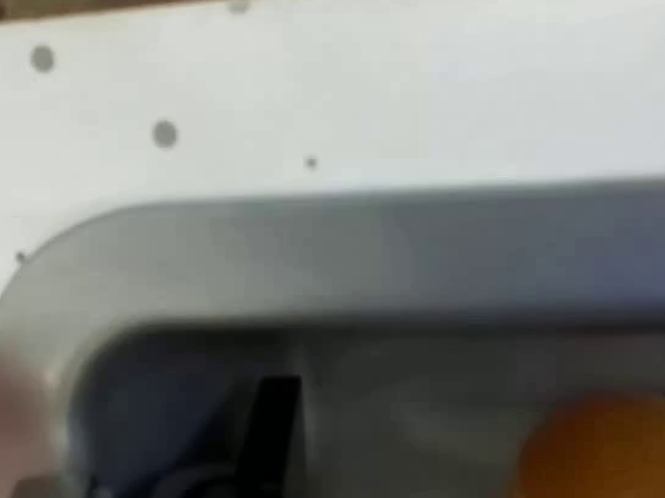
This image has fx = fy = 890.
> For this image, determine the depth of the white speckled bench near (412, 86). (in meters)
about 0.103m
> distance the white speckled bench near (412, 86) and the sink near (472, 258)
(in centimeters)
about 2.1cm
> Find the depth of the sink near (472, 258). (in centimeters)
about 10.1cm
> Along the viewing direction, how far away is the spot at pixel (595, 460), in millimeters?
about 126mm
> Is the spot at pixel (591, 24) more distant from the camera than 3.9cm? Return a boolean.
true
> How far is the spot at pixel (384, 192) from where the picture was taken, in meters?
about 0.105m
